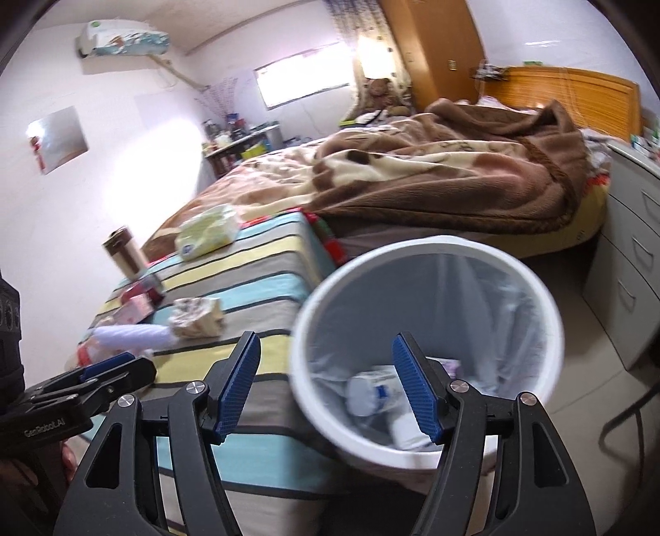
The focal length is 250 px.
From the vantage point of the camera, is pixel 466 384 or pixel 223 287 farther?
pixel 223 287

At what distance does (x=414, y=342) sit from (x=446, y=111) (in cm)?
108.2

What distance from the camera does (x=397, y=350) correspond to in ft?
0.349

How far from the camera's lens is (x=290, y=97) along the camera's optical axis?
221.2cm

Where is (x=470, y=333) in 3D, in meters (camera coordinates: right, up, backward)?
(0.187, -0.076, -0.278)

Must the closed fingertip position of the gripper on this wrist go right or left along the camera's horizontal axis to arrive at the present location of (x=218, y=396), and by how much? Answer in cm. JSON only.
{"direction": "left", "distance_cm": 3.6}

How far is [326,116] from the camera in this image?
7.585ft

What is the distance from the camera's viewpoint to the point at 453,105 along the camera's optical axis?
0.757 m

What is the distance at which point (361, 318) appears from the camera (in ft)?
0.953

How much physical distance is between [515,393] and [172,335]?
39.1cm

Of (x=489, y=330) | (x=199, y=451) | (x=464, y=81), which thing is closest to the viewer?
(x=199, y=451)

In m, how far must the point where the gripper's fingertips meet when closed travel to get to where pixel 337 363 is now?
0.141

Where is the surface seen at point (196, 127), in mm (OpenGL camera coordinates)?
(-1315, 1513, -2077)

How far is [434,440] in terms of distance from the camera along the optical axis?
0.061 m

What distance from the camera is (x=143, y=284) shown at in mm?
364

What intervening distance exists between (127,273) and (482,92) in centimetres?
215.1

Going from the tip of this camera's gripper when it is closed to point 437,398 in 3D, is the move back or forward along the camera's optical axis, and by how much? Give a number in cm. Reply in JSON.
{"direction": "back", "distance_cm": 6.0}

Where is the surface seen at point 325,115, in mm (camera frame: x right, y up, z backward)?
(21, 1667, -2308)

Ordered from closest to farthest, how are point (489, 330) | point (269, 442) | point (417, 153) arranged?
point (269, 442) < point (489, 330) < point (417, 153)

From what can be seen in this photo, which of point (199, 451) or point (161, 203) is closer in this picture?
point (199, 451)

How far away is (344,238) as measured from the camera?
0.543 m

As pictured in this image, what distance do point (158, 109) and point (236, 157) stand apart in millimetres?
1009

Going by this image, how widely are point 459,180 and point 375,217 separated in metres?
0.207

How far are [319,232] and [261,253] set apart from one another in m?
0.162

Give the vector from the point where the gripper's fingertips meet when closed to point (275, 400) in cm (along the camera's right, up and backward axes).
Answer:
(-4.1, -6.7, -5.9)

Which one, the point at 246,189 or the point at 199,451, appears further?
the point at 246,189

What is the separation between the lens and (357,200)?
0.524 meters
